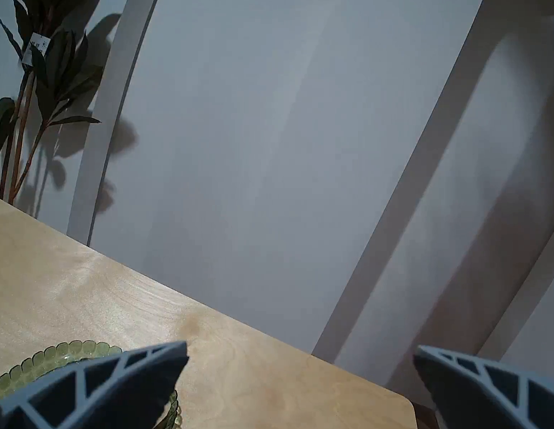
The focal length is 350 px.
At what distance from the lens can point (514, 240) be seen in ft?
5.005

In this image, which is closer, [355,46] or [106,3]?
[355,46]

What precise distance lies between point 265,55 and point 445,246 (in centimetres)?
119.6

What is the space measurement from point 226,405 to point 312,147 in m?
1.178

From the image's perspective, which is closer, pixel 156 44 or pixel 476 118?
pixel 476 118

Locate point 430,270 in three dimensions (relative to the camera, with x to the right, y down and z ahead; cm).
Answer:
(73.9, 26.5, 160.9)

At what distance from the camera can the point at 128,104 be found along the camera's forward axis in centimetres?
168.2

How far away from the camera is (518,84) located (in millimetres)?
1411

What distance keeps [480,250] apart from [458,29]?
38.49 inches

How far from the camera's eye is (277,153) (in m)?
1.451

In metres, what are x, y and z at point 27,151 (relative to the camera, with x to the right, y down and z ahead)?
(-1.174, -0.310, 1.572)

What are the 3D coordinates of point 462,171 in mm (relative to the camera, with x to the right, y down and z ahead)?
(839, -205, 1511)

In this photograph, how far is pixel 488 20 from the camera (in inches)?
54.59

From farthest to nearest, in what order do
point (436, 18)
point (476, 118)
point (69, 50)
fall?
point (476, 118), point (69, 50), point (436, 18)

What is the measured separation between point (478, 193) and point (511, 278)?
1.546 feet

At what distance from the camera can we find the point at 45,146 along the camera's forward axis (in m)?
1.581

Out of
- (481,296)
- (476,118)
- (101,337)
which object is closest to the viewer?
(101,337)

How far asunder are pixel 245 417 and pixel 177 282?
5.068 ft

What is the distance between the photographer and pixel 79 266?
19.84 inches

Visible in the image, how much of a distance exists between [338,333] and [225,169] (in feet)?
3.267

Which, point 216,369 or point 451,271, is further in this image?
point 451,271

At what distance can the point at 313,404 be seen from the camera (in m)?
0.407

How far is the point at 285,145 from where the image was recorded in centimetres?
143.9
